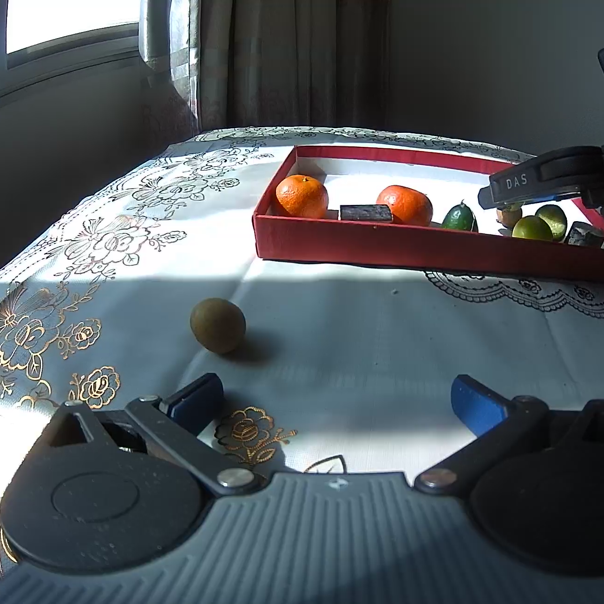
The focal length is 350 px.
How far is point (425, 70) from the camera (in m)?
1.072
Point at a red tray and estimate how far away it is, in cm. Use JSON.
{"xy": [283, 238], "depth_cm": 22.5}
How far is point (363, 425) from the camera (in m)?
0.139
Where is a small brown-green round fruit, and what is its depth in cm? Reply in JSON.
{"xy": [216, 321], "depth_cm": 15.8}
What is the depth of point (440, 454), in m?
0.127
